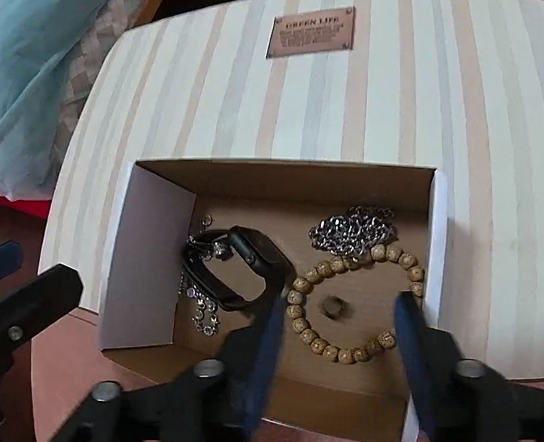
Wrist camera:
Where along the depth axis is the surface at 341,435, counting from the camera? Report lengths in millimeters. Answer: Estimated at 125 millimeters.
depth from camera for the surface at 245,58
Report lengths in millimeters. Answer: Roughly 284 millimeters from the viewpoint.
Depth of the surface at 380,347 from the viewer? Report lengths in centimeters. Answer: Somewhere near 18.6 centimeters.
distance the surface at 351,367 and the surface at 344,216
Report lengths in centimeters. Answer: I get 9.1 centimeters.
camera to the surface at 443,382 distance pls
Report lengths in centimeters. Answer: That's 7.3 centimeters.
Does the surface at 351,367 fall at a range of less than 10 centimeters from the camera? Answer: no
